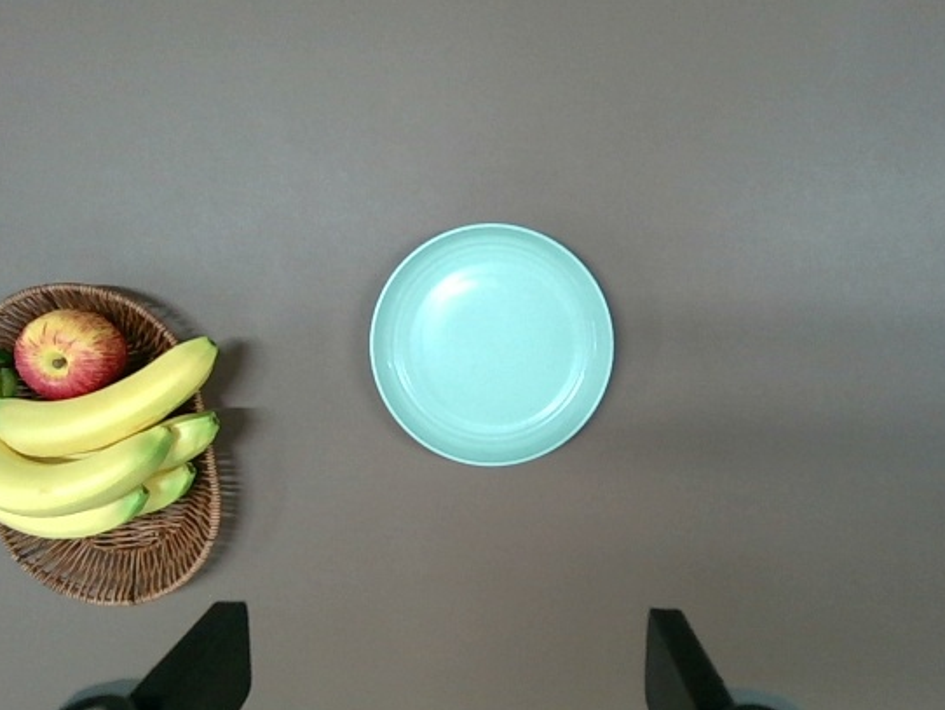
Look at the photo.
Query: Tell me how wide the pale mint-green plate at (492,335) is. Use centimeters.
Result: 19.8 centimeters
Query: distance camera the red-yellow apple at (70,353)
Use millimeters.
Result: 510 millimeters
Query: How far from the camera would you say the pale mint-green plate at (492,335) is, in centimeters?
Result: 57.0 centimeters
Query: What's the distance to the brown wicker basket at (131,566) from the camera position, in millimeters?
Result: 606 millimeters
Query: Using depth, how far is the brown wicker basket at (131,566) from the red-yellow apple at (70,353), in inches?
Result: 8.3 inches
